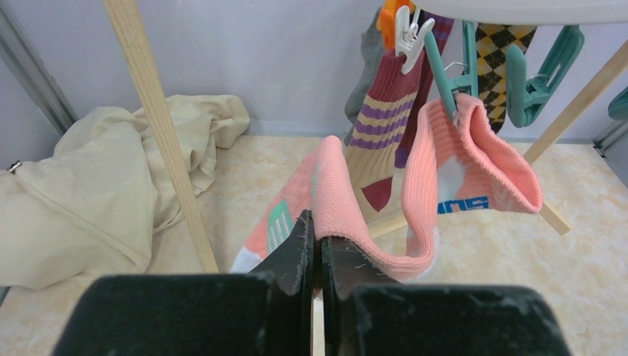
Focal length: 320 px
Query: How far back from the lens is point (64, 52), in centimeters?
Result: 50.8 centimeters
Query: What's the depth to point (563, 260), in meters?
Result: 0.551 meters
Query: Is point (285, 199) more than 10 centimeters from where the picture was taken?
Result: yes
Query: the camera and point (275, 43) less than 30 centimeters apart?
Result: no
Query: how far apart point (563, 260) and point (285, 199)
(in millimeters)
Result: 602 millimeters
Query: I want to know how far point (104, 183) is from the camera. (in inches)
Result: 15.9 inches
